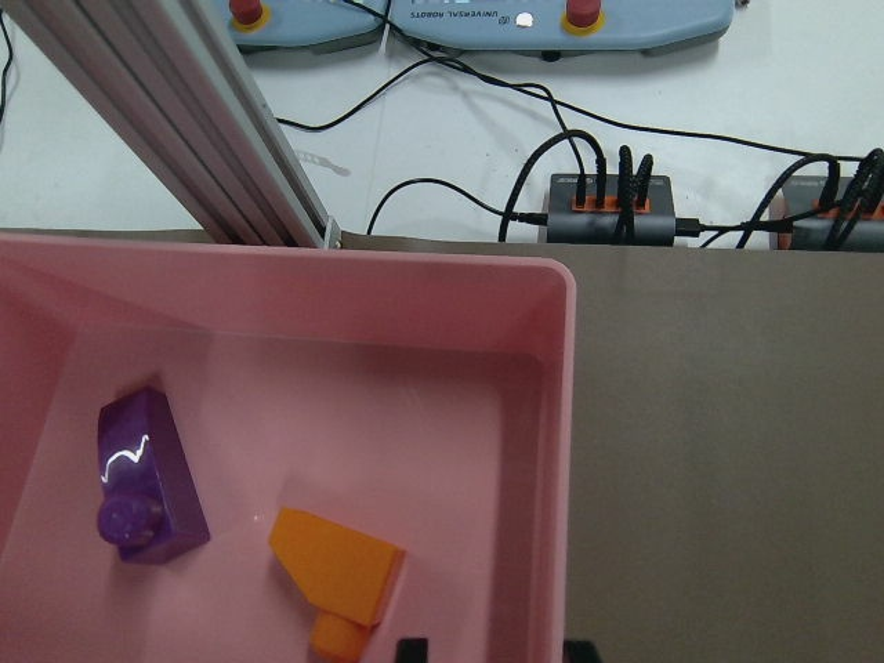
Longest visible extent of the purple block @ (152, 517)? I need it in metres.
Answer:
About 0.094 m
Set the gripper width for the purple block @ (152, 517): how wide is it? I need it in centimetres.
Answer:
About 4.5 cm
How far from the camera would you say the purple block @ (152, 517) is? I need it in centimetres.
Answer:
About 31.4 cm
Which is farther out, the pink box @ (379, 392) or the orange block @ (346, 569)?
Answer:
The pink box
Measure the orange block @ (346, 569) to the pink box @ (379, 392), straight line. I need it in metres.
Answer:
About 0.102 m
